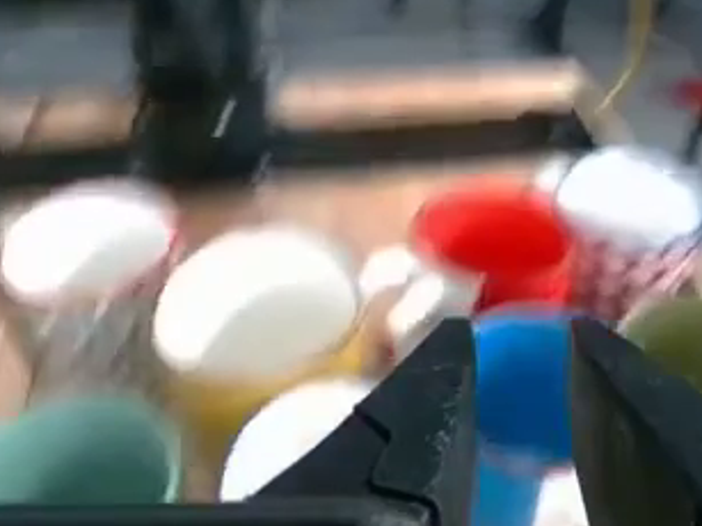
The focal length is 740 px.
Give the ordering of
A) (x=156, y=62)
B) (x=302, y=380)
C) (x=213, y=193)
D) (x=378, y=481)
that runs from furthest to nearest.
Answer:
(x=213, y=193)
(x=156, y=62)
(x=302, y=380)
(x=378, y=481)

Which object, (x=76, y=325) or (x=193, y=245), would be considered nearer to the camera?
(x=76, y=325)

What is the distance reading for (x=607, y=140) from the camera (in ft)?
2.29

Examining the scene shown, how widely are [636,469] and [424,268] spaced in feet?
0.99

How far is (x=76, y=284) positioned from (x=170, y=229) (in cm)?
5.4

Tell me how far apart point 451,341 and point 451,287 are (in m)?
0.27

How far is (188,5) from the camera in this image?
493mm

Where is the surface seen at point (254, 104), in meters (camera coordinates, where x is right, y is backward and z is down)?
(-0.090, -0.725, -0.152)

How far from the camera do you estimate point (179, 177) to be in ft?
2.25

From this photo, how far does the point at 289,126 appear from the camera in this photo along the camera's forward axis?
74.7 centimetres

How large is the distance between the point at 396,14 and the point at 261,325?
8.638 ft

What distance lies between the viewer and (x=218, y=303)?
0.34m

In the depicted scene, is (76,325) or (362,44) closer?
(76,325)

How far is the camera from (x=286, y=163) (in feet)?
2.29

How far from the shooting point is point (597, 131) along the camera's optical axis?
0.72m

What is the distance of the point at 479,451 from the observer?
289mm

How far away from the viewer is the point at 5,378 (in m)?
0.53

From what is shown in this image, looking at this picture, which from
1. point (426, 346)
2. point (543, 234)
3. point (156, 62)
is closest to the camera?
point (426, 346)

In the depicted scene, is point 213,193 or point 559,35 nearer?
point 213,193

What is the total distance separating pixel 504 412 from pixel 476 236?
11.3 cm

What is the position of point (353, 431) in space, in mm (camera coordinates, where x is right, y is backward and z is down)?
(0, -72, 16)

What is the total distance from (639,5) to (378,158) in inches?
104.41

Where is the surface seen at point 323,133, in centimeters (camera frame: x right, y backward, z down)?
(-2.5, -73.5, -12.7)
